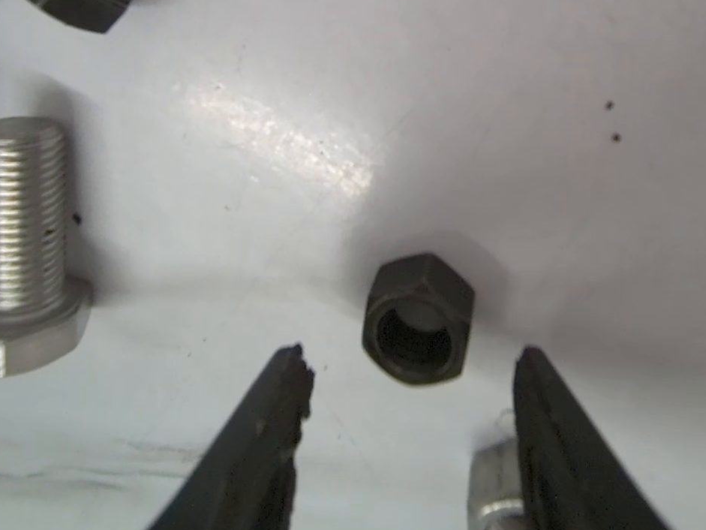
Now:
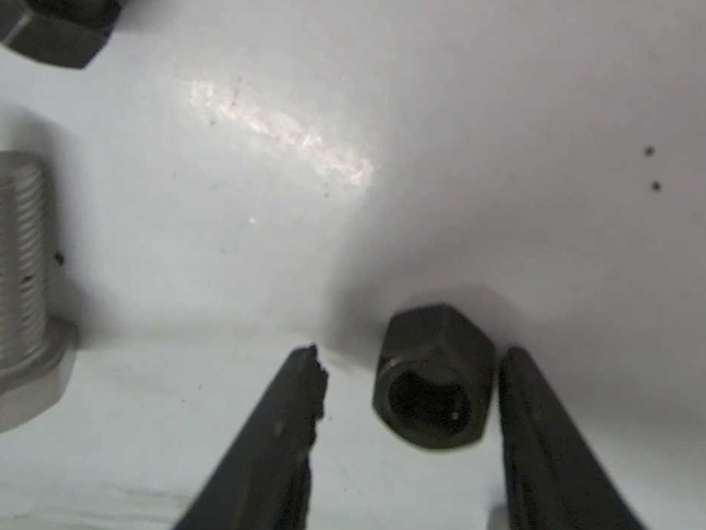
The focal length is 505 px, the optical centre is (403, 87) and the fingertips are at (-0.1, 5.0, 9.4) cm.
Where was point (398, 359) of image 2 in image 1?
[384, 298]
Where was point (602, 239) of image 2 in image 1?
[571, 190]
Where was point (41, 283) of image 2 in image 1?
[61, 238]
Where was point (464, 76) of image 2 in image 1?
[443, 40]
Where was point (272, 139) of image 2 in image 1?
[273, 101]
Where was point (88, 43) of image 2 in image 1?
[110, 9]
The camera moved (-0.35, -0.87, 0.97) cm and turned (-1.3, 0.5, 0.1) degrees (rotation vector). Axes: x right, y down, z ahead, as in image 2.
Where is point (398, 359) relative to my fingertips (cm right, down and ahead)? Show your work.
Match in image 1: (384, 298)
Lens distortion: small
Corrected for the turn = (384, 298) rotated by (1.3, -0.5, -0.1) degrees = (380, 285)
Parallax in y = 285 - 359 = -74 px
Pixels from centre = 285 - 87 = 198 px
Depth = (focal length * move down - pixels from centre * move ahead) / parallax = (505 * (-0.87) - 198 * 0.97) / (-74) = (-439.35 - 192.06) / (-74) = -631.41 / (-74) = 8.5 cm
Right of the camera: about -0.1 cm
Down from the camera: about 4.3 cm
Offset = (right, down, depth) - fingertips = (-0.1, 4.3, 8.5) - (-0.1, 5.0, 9.4) = (0.0, -0.7, -0.9) cm
If I closed now, would that point be between the fingertips? maybe
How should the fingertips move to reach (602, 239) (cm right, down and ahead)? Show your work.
Match in image 1: (571, 190)
Lens distortion: small
Corrected for the turn = (571, 190) rotated by (1.3, -0.5, -0.1) degrees = (566, 178)
Parallax in y = 178 - 239 = -61 px
Pixels from centre = 178 - 87 = 91 px
Depth = (focal length * move down - pixels from centre * move ahead) / parallax = (505 * (-0.87) - 91 * 0.97) / (-61) = (-439.35 - 88.27) / (-61) = -527.62 / (-61) = 8.6 cm
Right of the camera: about 3.4 cm
Down from the camera: about 2.4 cm
Offset = (right, down, depth) - fingertips = (3.4, 2.4, 8.6) - (-0.1, 5.0, 9.4) = (3.5, -2.6, -0.8) cm
If I closed now, would that point be between the fingertips? no
